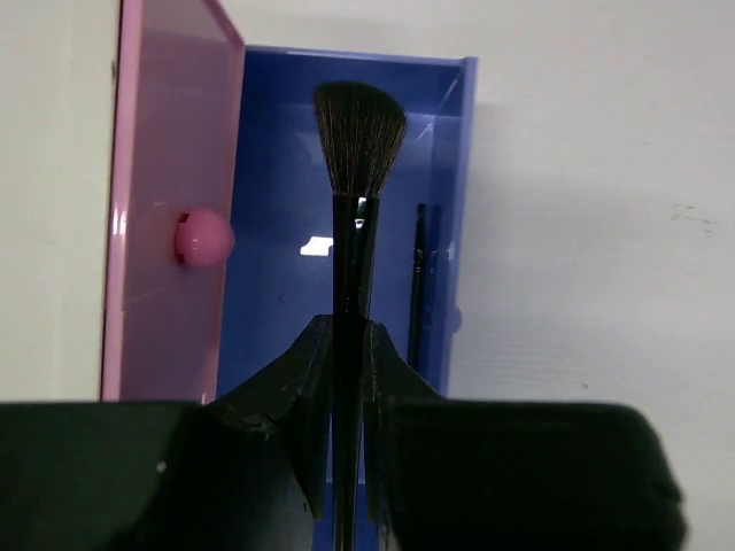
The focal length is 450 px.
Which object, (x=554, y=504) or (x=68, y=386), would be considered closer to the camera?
(x=554, y=504)

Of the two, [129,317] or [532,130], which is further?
[532,130]

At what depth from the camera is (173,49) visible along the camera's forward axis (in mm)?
120

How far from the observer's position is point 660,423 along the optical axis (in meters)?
0.267

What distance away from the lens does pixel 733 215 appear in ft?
0.840

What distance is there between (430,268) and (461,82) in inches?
3.84

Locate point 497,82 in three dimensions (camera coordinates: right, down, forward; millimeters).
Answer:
(73, -111, 251)

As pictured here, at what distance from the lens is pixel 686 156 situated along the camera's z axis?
0.254m

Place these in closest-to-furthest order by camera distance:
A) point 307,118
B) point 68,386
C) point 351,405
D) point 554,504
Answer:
1. point 554,504
2. point 68,386
3. point 351,405
4. point 307,118

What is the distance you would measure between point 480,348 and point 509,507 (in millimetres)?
242

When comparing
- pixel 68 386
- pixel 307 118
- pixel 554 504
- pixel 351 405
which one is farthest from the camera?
pixel 307 118

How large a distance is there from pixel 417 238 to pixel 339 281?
12.5cm

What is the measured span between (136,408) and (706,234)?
311 millimetres

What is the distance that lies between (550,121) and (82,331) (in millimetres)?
248

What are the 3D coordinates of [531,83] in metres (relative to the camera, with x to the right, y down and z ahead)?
(0.092, -0.110, 0.251)

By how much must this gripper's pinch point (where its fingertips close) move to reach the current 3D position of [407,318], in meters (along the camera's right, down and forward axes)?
(0.029, 0.006, 0.112)

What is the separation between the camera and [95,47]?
0.096 metres

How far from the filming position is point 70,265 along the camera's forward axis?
10.0cm

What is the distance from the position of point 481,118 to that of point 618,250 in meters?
0.109

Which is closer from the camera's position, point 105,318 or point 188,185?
point 105,318

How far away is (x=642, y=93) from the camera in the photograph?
251 mm

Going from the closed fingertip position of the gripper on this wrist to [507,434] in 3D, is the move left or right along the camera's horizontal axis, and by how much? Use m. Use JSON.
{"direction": "right", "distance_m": 0.016}

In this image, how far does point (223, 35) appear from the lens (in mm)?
156

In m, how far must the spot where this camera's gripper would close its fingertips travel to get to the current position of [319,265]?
0.115

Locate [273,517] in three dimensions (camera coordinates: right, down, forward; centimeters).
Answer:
(-1.4, 3.4, 6.5)

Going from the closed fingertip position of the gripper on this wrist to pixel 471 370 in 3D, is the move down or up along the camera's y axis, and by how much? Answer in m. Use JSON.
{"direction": "down", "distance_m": 0.036}

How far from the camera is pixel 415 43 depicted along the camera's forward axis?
0.819 ft
